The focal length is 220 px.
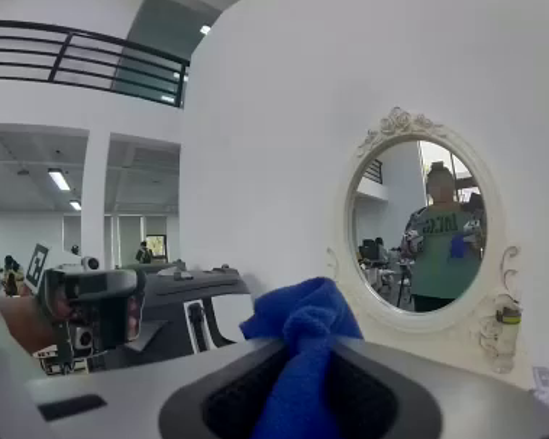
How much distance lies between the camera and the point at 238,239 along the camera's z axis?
54.22 inches

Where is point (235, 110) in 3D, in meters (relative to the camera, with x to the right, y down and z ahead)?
(-0.287, -0.763, 1.473)

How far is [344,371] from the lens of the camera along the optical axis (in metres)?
0.075

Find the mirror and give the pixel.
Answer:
(433,239)

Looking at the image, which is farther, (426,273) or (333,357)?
(426,273)

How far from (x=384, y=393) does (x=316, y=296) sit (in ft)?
0.179

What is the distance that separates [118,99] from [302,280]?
2.644 m

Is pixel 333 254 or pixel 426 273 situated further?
pixel 333 254

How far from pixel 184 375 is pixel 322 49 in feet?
3.993

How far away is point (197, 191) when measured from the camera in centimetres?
194.8

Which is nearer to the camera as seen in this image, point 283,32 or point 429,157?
point 429,157

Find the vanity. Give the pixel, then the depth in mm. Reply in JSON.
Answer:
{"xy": [477, 351], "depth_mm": 398}

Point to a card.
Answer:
[548,380]

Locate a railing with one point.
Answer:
(57, 52)

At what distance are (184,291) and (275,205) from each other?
577 mm

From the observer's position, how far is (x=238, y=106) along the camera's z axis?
4.747 ft

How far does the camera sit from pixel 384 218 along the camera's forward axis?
0.686m

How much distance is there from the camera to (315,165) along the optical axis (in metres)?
0.899

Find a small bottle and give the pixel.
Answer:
[501, 329]

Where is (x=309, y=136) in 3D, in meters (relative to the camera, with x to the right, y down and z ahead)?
(0.148, -0.368, 0.932)

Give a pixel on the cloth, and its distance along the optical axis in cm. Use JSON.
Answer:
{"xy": [306, 358], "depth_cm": 8.5}

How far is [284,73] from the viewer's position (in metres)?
1.087

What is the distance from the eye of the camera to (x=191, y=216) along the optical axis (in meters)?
2.041
